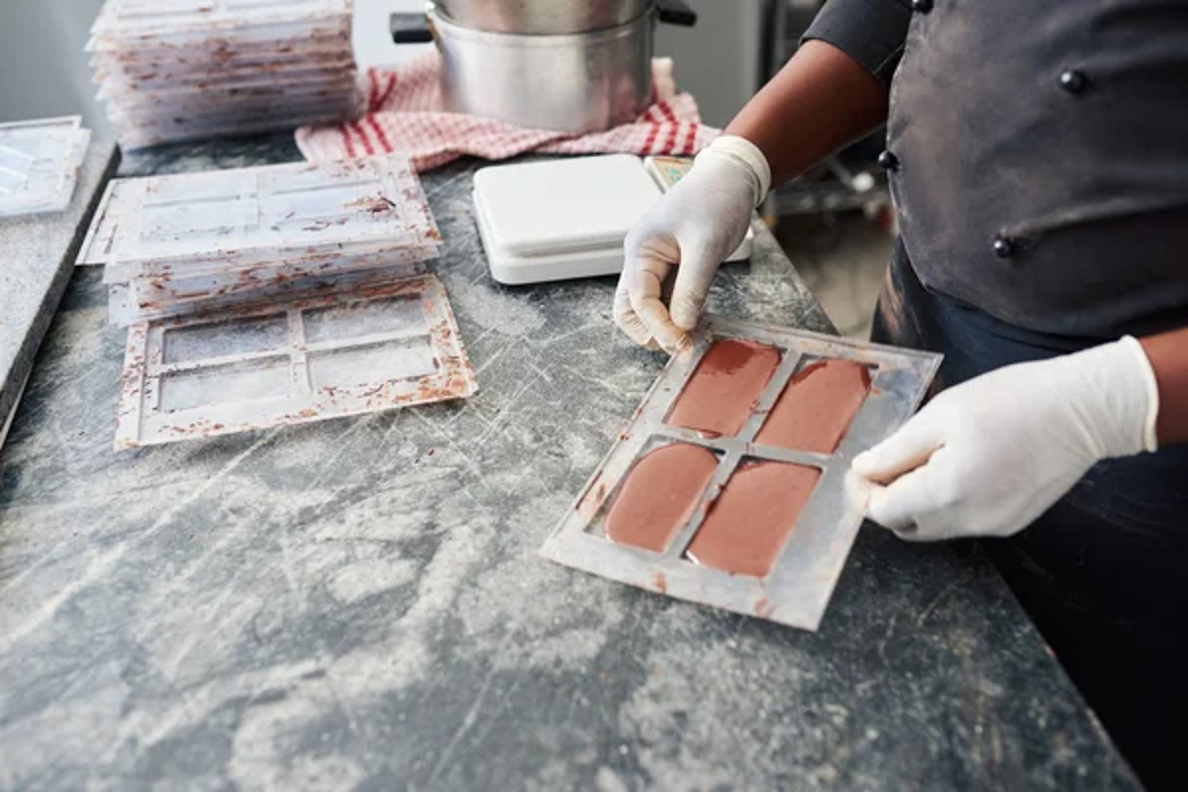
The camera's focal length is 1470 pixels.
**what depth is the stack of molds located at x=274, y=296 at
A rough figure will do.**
~131 centimeters

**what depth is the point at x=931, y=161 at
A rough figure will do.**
~117 centimeters

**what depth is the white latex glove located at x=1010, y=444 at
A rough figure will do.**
~99 centimeters

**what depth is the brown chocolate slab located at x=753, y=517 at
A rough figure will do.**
~103 centimeters

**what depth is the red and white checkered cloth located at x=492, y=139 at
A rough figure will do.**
~157 centimeters

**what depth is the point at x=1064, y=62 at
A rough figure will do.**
~105 centimeters

